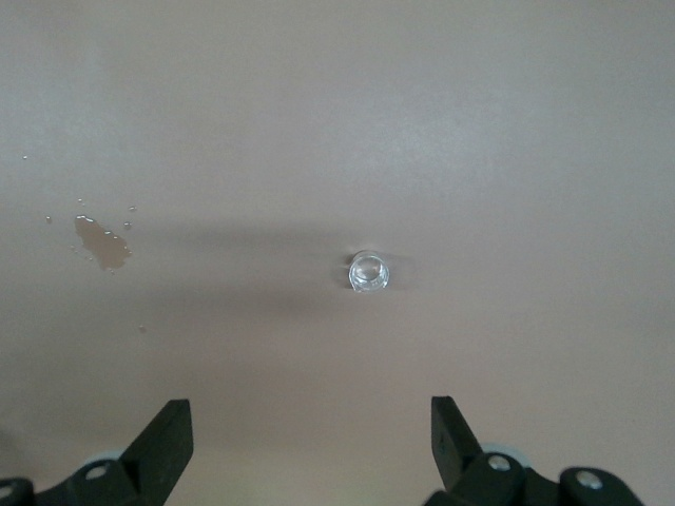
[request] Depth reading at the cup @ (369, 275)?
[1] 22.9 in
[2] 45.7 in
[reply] 1
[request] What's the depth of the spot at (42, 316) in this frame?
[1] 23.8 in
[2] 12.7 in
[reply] 1
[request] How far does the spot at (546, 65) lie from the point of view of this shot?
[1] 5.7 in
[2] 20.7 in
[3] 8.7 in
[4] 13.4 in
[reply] 2
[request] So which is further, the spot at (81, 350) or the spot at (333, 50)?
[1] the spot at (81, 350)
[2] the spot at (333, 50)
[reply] 1
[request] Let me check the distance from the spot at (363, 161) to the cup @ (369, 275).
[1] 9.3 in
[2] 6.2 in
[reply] 2
